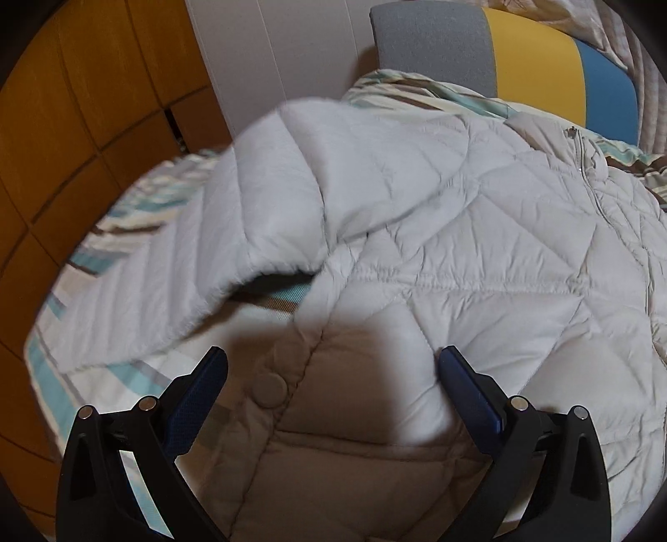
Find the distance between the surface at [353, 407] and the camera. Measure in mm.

91mm

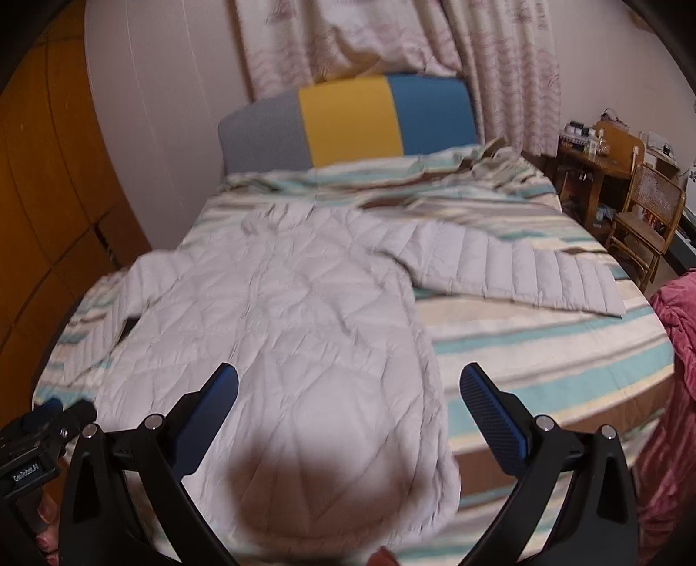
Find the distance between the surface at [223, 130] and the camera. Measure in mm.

912mm

